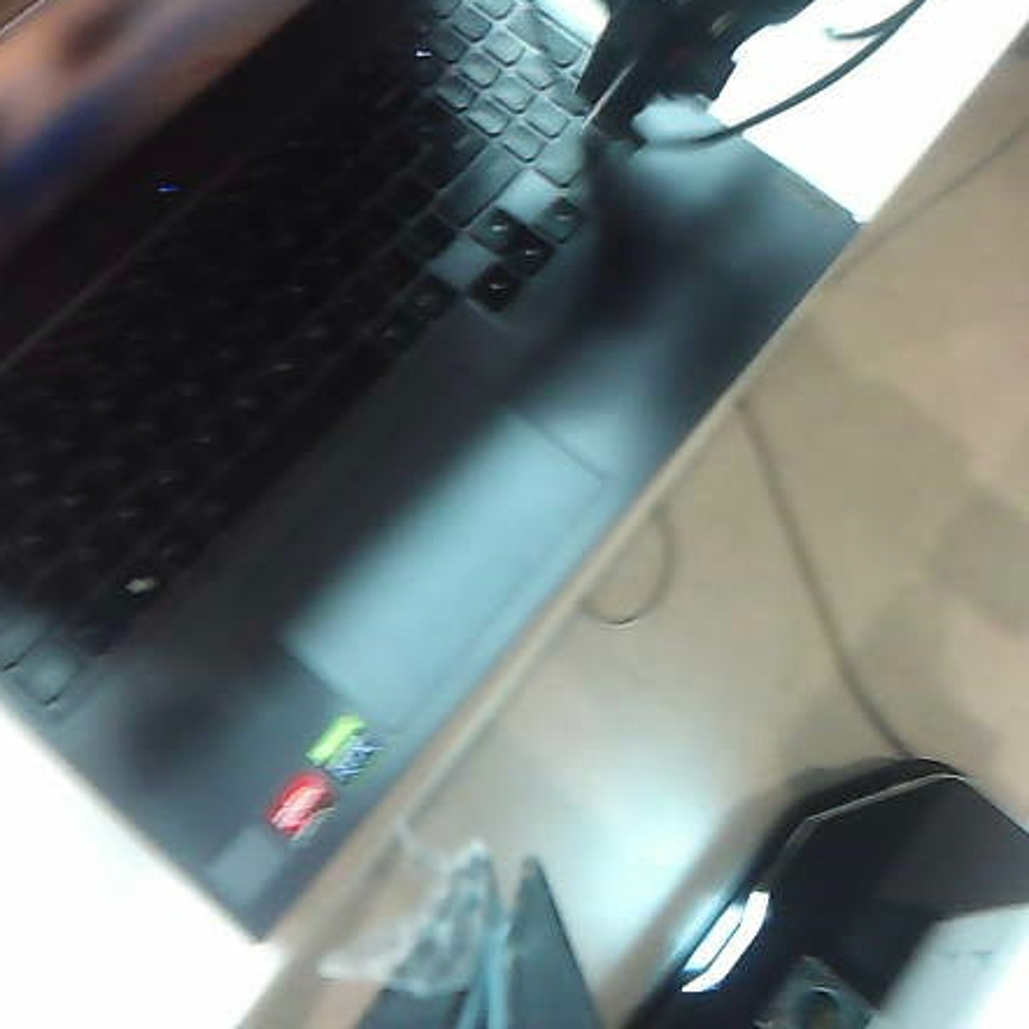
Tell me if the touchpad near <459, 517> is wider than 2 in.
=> Yes
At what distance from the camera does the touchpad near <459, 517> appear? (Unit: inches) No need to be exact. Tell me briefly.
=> That's 15 in.
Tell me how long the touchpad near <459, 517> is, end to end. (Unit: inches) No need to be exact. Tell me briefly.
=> That's around 5 in.
